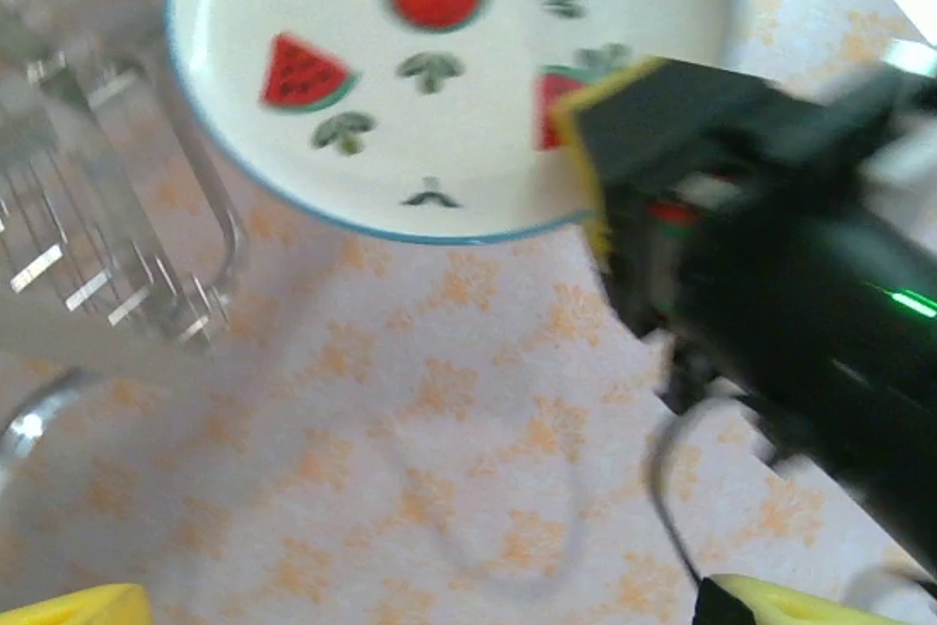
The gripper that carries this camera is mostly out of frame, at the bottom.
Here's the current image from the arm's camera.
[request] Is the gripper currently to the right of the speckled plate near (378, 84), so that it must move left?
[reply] yes
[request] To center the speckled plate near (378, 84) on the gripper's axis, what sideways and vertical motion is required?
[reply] Left 20 millimetres, up 57 millimetres.
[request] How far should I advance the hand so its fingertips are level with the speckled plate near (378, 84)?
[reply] Approx. 195 millimetres.
